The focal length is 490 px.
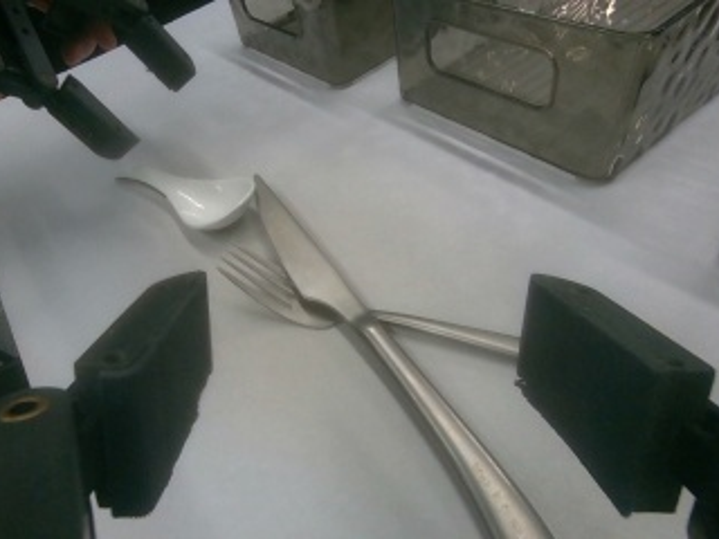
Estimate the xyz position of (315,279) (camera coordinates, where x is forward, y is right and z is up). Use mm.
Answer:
(237, -22, -5)

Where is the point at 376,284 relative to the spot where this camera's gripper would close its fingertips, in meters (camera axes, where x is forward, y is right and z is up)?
(0.122, 0.008, 0.000)

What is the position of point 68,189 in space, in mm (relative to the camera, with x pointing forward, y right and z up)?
(327, -205, 56)

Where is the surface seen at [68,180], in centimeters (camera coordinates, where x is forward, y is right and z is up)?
(33.5, -21.0, 6.4)

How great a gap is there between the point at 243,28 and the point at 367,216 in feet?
0.84

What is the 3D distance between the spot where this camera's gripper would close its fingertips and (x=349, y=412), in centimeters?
9.6

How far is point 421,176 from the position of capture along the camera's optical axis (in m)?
0.28

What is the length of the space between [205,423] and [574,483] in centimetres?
13.9

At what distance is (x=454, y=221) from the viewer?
0.838 feet

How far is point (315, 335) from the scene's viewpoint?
220mm

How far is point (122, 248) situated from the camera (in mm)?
279

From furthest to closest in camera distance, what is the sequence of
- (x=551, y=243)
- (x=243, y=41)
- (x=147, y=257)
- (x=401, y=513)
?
(x=243, y=41) → (x=147, y=257) → (x=551, y=243) → (x=401, y=513)

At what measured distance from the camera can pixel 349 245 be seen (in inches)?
10.01

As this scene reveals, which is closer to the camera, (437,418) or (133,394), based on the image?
(133,394)

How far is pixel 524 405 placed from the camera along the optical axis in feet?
0.62

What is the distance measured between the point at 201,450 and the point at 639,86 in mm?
237

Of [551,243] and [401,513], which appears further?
[551,243]

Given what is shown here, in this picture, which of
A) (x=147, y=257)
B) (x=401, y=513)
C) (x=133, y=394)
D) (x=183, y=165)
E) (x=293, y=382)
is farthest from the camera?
(x=183, y=165)

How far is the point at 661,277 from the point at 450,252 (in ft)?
0.29

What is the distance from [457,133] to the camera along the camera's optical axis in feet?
0.99

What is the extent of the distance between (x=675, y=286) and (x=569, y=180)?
0.08 metres

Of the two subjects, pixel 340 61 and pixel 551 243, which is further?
pixel 340 61

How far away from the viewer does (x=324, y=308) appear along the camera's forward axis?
0.23 m

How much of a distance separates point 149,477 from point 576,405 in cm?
6.9

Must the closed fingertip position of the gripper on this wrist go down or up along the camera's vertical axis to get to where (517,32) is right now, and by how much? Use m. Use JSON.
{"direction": "up", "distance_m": 0.118}

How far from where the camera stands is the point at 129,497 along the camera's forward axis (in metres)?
0.07

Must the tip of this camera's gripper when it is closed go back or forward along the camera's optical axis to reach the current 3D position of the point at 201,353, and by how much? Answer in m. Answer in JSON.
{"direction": "back", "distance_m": 0.020}
